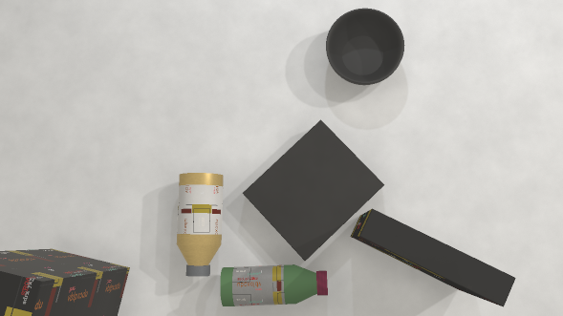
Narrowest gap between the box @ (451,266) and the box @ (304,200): 7 mm
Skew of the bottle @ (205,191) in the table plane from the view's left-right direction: 89 degrees
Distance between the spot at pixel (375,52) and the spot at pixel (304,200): 229 mm
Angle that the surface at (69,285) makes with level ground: 90 degrees
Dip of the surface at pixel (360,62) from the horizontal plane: 0 degrees
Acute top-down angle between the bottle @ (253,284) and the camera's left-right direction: 2 degrees
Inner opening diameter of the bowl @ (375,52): 98 mm
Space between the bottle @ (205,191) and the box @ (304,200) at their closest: 26 mm
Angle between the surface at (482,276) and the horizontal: 0 degrees
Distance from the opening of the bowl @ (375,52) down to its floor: 44 mm
